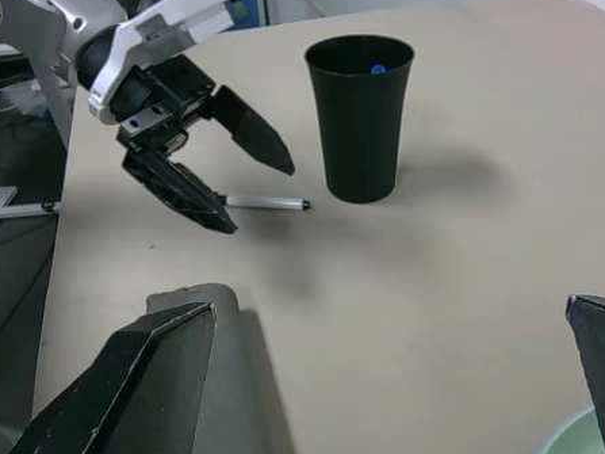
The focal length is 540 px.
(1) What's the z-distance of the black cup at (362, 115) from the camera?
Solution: In this image, the depth of the black cup at (362, 115) is roughly 381 millimeters.
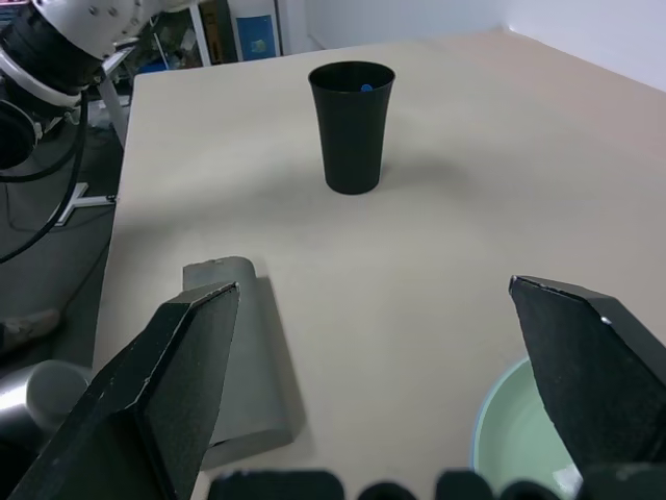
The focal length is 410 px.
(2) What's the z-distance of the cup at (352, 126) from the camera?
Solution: In this image, the depth of the cup at (352, 126) is roughly 370 millimeters.
